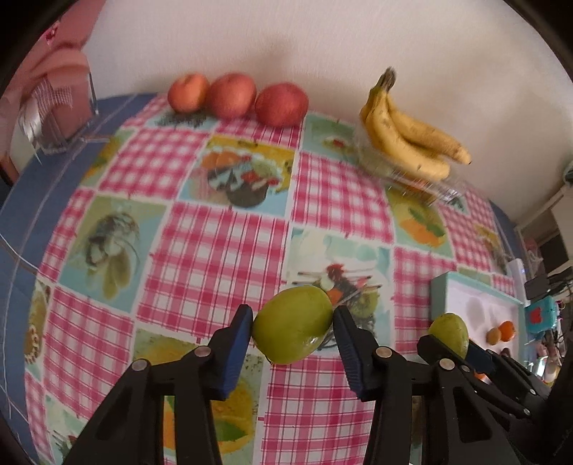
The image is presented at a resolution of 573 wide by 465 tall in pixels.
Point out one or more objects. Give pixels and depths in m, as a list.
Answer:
- round green fruit [293, 324]: 0.105 m
- checked tablecloth [215, 250]: 0.195 m

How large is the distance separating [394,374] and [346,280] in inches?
5.97

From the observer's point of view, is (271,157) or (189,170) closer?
(189,170)

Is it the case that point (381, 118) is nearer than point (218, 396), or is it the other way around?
point (218, 396)

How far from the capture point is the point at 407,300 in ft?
0.713

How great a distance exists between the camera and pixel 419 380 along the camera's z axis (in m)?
0.062

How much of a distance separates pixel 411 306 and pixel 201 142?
0.325 m

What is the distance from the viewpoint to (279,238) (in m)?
0.212

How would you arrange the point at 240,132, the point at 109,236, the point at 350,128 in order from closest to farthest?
the point at 109,236 < the point at 240,132 < the point at 350,128

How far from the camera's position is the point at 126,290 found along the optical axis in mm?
158

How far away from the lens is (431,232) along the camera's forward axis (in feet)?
0.872

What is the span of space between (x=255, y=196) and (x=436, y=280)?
230 mm

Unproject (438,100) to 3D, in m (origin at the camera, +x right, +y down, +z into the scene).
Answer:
(0.270, -0.276, 0.260)

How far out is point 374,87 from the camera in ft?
0.714

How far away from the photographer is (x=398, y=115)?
0.752ft

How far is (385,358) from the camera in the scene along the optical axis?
0.070 meters

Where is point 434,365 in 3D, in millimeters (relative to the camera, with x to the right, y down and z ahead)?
(58, 46, 65)

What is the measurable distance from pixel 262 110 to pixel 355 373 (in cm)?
31.8
